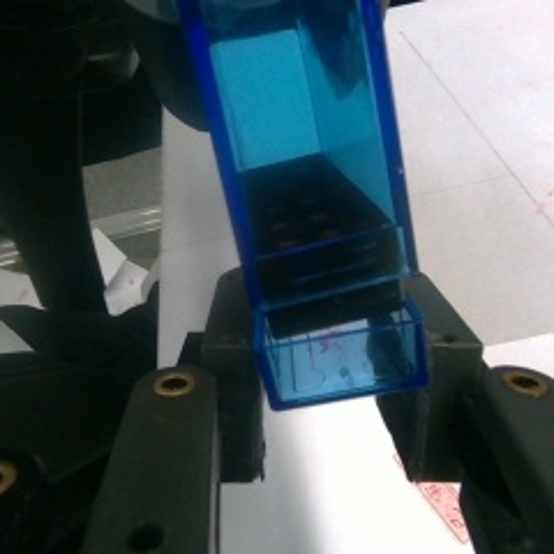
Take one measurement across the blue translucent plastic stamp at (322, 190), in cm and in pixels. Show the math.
Real size ≈ 2.7 cm
Edge pixels: (229, 205), (403, 178)
Size in pixels = √((403 − 229)² + (205 − 178)²) = 176 px
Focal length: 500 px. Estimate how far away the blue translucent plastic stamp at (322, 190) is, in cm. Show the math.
Distance from the camera = focal length × real size / size in pixels = 500 × 2.7 / 176 = 7.7 cm
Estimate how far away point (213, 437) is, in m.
0.061
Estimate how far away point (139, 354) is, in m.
0.302
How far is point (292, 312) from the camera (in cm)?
8.2
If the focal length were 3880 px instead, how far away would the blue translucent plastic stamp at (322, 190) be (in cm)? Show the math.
Distance from the camera = focal length × real size / size in pixels = 3880 × 2.7 / 176 = 59.5 cm
